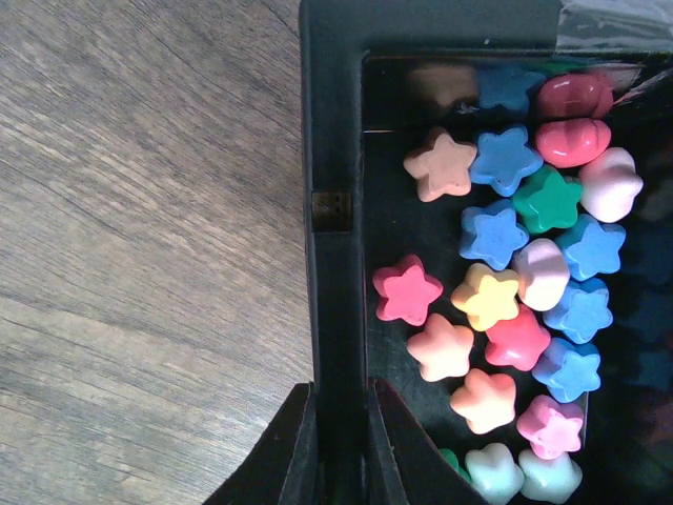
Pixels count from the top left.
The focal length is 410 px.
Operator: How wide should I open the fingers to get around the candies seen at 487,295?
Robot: 0.021 meters.
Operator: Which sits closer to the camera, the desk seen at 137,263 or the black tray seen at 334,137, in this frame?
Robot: The black tray.
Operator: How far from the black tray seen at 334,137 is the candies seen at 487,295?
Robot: 0.090 meters.
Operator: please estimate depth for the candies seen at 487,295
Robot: 0.136 meters.
